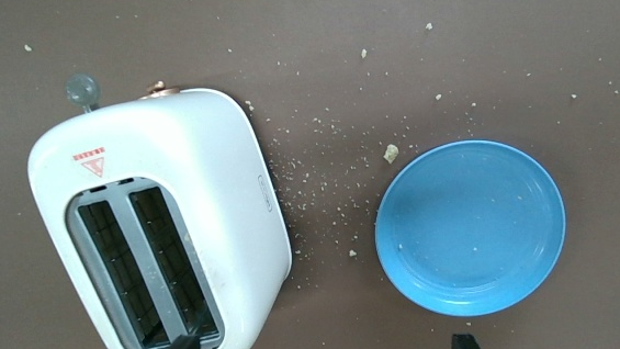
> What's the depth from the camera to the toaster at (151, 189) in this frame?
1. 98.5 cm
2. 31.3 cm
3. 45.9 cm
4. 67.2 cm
2
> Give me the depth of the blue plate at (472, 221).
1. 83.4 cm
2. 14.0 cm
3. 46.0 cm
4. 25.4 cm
3
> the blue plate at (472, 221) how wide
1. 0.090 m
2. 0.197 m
2
